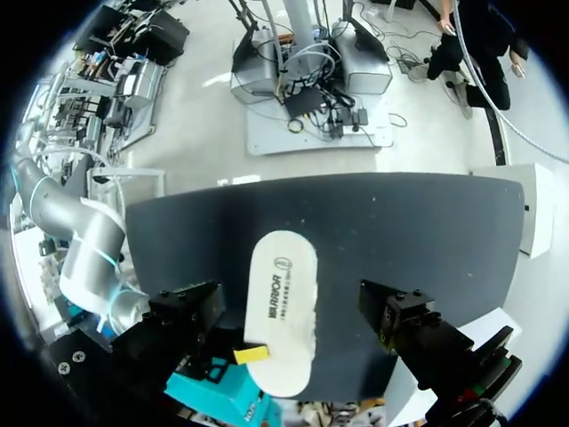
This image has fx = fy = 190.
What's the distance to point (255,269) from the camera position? 18.0cm.
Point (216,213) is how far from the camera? 34.6cm.
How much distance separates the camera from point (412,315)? 5.9cm.
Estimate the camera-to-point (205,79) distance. 103.9cm.
